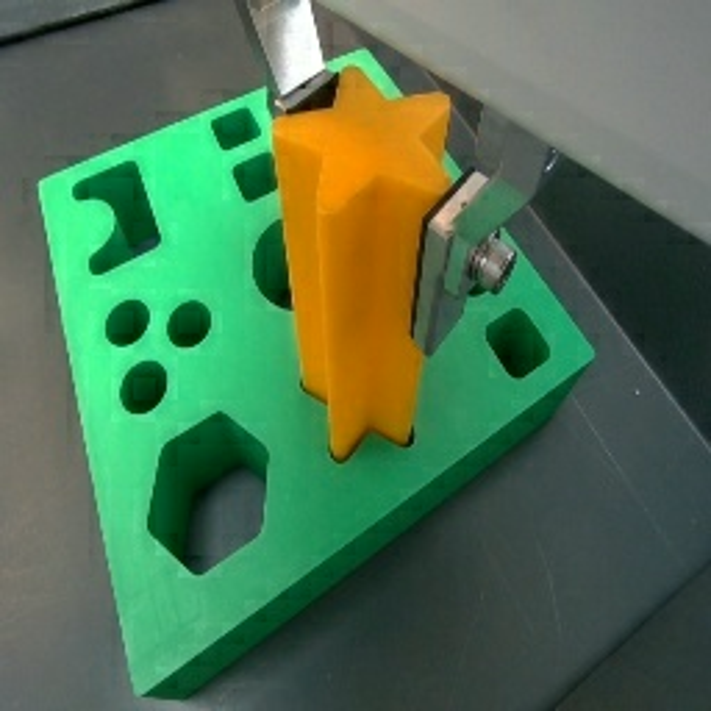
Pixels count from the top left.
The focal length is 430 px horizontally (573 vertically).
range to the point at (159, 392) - 223mm
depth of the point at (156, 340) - 213mm
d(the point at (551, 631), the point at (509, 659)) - 24mm
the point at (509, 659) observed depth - 204mm
